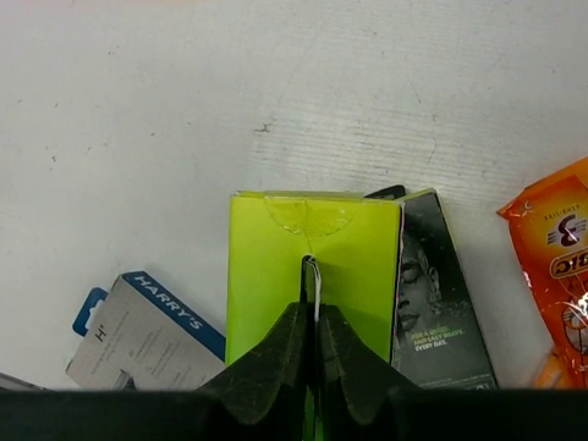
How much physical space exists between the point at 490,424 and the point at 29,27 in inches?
22.25

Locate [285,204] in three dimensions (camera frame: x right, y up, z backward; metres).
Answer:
(-0.003, 0.005, -0.150)

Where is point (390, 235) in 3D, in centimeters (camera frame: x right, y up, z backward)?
(2.9, -0.4, -14.4)

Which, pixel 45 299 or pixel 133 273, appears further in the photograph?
pixel 45 299

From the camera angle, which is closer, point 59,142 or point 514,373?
point 514,373

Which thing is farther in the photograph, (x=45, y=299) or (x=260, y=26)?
(x=45, y=299)

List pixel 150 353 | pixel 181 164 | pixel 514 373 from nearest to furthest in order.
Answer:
pixel 514 373 < pixel 150 353 < pixel 181 164

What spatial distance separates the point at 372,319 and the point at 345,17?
306mm

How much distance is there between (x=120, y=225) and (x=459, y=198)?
301 mm

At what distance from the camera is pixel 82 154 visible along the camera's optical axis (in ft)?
1.531

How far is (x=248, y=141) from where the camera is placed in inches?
16.19

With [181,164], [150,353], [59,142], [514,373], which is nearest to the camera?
[514,373]

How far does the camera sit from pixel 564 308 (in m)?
0.322

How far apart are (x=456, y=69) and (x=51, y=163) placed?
380 mm

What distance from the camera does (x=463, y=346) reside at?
0.995ft

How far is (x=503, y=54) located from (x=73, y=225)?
1.323 ft

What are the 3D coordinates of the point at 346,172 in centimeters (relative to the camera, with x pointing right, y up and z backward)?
(4.2, 3.8, -38.4)

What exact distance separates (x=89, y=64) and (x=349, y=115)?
0.255 m

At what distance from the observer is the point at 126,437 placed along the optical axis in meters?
0.031

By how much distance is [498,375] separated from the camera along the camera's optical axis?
346 millimetres

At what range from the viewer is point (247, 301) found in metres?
0.153

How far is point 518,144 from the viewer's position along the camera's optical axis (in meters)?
0.343

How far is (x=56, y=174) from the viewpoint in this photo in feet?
1.564
